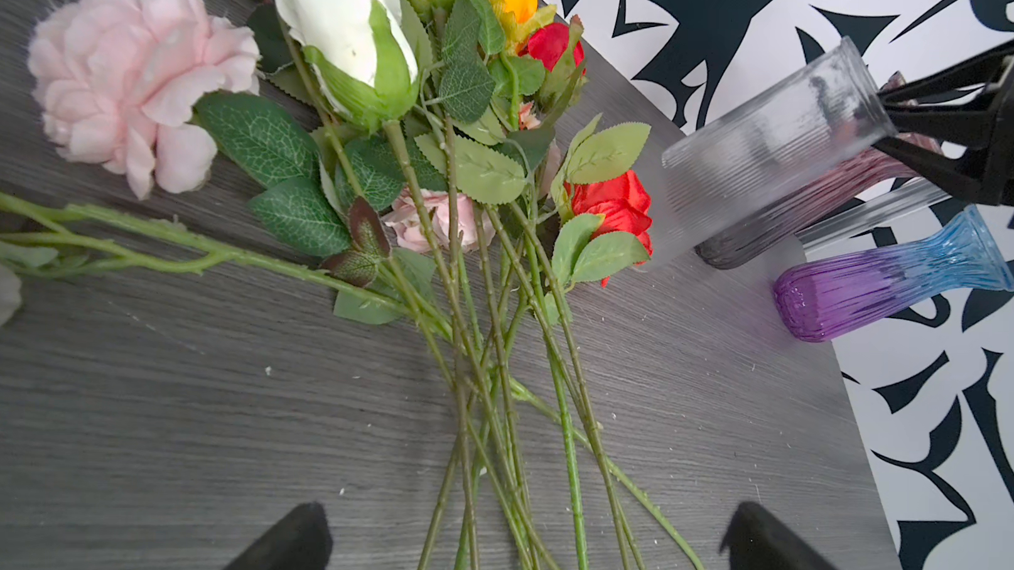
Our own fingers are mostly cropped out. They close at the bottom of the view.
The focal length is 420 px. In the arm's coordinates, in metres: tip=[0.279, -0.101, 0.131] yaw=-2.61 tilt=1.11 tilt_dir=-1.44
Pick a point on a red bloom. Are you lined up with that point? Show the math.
Red bloom: at (551, 40)
Where the gripper would land if lowered vertically: (338, 536)
Gap right in the picture ≈ 0.074 m
Gap up in the picture ≈ 0.309 m
Picture right, in the arm's axes = (cos(yaw), sin(yaw)) = (cos(-2.61), sin(-2.61)) = (-0.862, -0.507)
Picture up, in the arm's axes = (-sin(yaw), cos(yaw)) = (0.507, -0.862)
Move = gap right · picture right + gap up · picture up = 0.074 · (-0.862, -0.507) + 0.309 · (0.507, -0.862) = (0.093, -0.304) m
New position = tip + move = (0.279, -0.101) + (0.093, -0.304) = (0.372, -0.405) m
Length of the move = √(0.093² + (-0.304)²) = 0.318 m
Lined up (within 0.02 m)? 0.318 ≥ 0.02, so no
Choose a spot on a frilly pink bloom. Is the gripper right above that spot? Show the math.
Frilly pink bloom: at (128, 56)
Where the gripper would land if lowered vertically: (338, 536)
Gap right in the picture ≈ -0.113 m
Gap up in the picture ≈ 0.129 m
Picture right, in the arm's axes = (cos(yaw), sin(yaw)) = (cos(-2.61), sin(-2.61)) = (-0.862, -0.507)
Picture up, in the arm's axes = (-sin(yaw), cos(yaw)) = (0.507, -0.862)
Move = gap right · picture right + gap up · picture up = -0.113 · (-0.862, -0.507) + 0.129 · (0.507, -0.862) = (0.163, -0.054) m
New position = tip + move = (0.279, -0.101) + (0.163, -0.054) = (0.442, -0.155) m
Length of the move = √(0.163² + (-0.054)²) = 0.172 m
Lined up (within 0.02 m)? 0.172 ≥ 0.02, so no
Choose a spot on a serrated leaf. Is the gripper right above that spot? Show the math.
Serrated leaf: at (614, 252)
Where the gripper would land if lowered vertically: (338, 536)
Gap right in the picture ≈ 0.137 m
Gap up in the picture ≈ 0.162 m
Picture right, in the arm's axes = (cos(yaw), sin(yaw)) = (cos(-2.61), sin(-2.61)) = (-0.862, -0.507)
Picture up, in the arm's axes = (-sin(yaw), cos(yaw)) = (0.507, -0.862)
Move = gap right · picture right + gap up · picture up = 0.137 · (-0.862, -0.507) + 0.162 · (0.507, -0.862) = (-0.036, -0.209) m
New position = tip + move = (0.279, -0.101) + (-0.036, -0.209) = (0.243, -0.310) m
Length of the move = √((-0.036)² + (-0.209)²) = 0.212 m
Lined up (within 0.02 m)? 0.212 ≥ 0.02, so no
